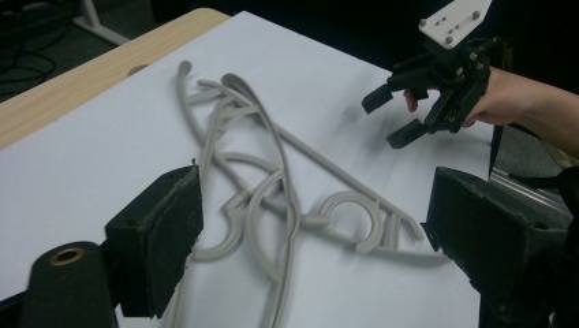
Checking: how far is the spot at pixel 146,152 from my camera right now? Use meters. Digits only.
0.345
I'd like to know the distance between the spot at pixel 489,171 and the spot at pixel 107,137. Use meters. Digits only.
0.506
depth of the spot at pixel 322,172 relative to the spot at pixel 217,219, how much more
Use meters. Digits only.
0.059
